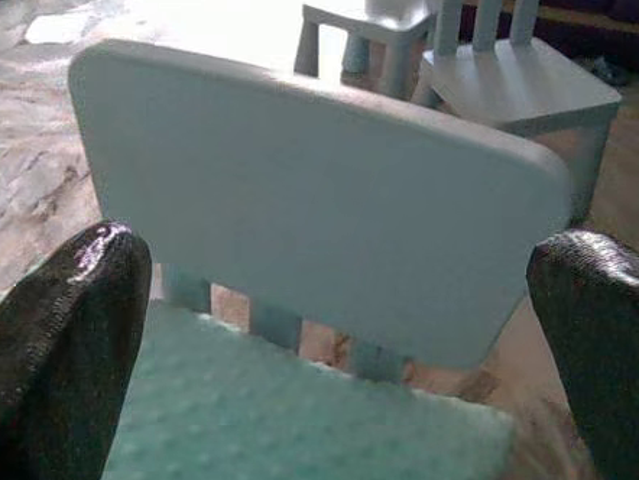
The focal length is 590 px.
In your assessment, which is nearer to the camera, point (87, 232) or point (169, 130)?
point (87, 232)

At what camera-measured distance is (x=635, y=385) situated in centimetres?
7.8

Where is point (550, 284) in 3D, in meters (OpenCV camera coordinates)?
(0.038, 0.007, 0.100)

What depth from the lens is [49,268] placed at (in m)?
0.079

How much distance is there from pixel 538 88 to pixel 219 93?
90.7 centimetres

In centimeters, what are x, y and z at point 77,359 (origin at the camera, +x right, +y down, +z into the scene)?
(-2.9, 1.4, 7.1)

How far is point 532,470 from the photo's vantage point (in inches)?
36.07

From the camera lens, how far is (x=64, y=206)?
128.7 cm

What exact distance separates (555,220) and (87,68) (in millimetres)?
347

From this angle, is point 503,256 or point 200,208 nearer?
point 503,256

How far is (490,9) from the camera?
1205 mm

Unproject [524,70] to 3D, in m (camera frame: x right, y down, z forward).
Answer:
(0.410, -0.342, 1.197)

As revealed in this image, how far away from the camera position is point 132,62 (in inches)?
16.55

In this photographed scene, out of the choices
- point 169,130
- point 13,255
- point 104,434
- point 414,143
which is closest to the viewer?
point 104,434

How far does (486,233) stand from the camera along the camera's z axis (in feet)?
1.247

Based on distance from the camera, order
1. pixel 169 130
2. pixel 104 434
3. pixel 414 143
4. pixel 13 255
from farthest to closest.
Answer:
pixel 13 255 → pixel 169 130 → pixel 414 143 → pixel 104 434

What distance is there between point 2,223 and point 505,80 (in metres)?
1.083

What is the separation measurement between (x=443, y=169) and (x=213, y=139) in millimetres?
166

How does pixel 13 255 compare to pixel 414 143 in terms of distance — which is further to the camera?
pixel 13 255

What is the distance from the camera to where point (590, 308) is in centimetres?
8.7

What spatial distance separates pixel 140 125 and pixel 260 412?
0.756ft

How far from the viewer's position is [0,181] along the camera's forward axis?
52.67 inches

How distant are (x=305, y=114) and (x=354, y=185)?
57 mm
